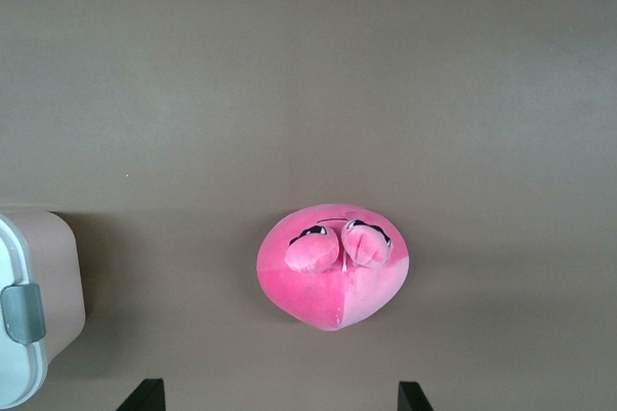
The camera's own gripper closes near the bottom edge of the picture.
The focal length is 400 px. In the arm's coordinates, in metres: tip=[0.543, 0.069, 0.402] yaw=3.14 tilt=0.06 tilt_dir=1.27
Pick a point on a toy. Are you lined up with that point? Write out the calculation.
Toy: at (333, 261)
Spot straight below the gripper: (302, 268)
Offset right in the image ≈ 0.030 m
Offset up in the image ≈ 0.005 m
Image right, in the arm's axes = (cos(yaw), sin(yaw)) = (cos(3.14), sin(3.14)) = (-1.000, 0.002)
Image up, in the arm's axes = (-sin(yaw), cos(yaw)) = (-0.002, -1.000)
Move = offset right * image right + offset up * image up = 0.030 * (-1.000, 0.002) + 0.005 * (-0.002, -1.000) = (-0.030, -0.005) m
Goal = tip + move = (0.543, 0.069) + (-0.030, -0.005) = (0.513, 0.064) m
Length of the move = sqrt((-0.030)^2 + (-0.005)^2) = 0.030 m
Lined up (within 0.02 m)? 0.030 >= 0.02, so no
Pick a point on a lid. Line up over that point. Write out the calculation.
Lid: at (14, 361)
Spot straight below the gripper: (302, 268)
Offset right in the image ≈ -0.318 m
Offset up in the image ≈ -0.106 m
Image right, in the arm's axes = (cos(yaw), sin(yaw)) = (cos(3.14), sin(3.14)) = (-1.000, 0.002)
Image up, in the arm's axes = (-sin(yaw), cos(yaw)) = (-0.002, -1.000)
Move = offset right * image right + offset up * image up = -0.318 * (-1.000, 0.002) + (-0.106) * (-0.002, -1.000) = (0.318, 0.105) m
Goal = tip + move = (0.543, 0.069) + (0.318, 0.105) = (0.861, 0.174) m
Length of the move = sqrt(0.318^2 + 0.105^2) = 0.335 m
Already lined up (within 0.02 m)? 0.335 >= 0.02, so no
